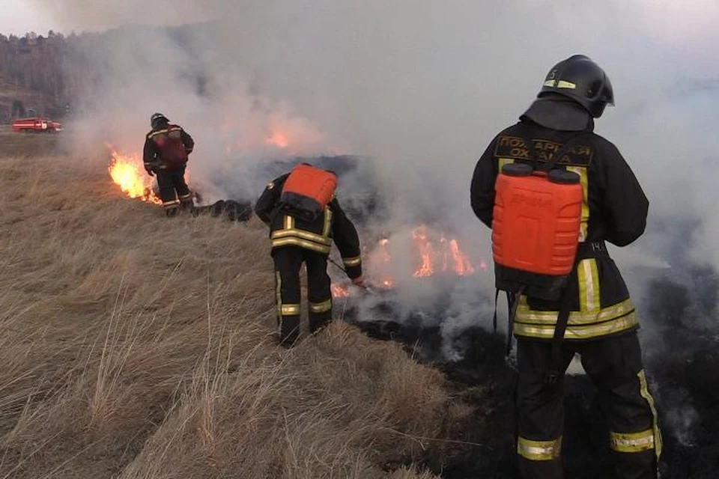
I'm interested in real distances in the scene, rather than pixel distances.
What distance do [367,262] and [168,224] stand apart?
2993 mm

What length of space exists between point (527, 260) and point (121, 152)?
1136cm

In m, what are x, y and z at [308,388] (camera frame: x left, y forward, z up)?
(0.30, 3.20, -0.87)

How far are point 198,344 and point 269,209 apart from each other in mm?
1099

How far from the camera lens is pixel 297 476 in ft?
7.45

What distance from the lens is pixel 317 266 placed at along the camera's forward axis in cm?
407

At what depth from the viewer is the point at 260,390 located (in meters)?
2.75

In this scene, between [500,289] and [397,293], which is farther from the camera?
[397,293]

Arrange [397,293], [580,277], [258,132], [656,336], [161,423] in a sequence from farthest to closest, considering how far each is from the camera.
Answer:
1. [258,132]
2. [397,293]
3. [656,336]
4. [161,423]
5. [580,277]

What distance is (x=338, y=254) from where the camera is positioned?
22.2ft

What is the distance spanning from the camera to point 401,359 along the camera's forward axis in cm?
367

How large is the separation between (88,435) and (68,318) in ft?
5.07

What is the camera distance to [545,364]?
2332 mm

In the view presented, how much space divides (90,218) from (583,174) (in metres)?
6.85

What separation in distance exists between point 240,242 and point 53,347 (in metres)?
3.44

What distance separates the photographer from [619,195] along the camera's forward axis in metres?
2.15

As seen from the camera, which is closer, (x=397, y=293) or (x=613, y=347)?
(x=613, y=347)

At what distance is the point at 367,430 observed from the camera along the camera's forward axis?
2895mm

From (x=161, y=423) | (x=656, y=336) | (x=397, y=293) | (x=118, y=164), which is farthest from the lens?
(x=118, y=164)

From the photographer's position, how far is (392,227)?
695 cm

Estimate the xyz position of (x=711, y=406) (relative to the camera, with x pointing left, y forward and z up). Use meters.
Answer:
(-2.03, 3.14, -0.96)

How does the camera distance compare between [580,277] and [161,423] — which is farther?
[161,423]

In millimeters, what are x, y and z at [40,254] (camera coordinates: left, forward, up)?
(3076, 5254, -148)
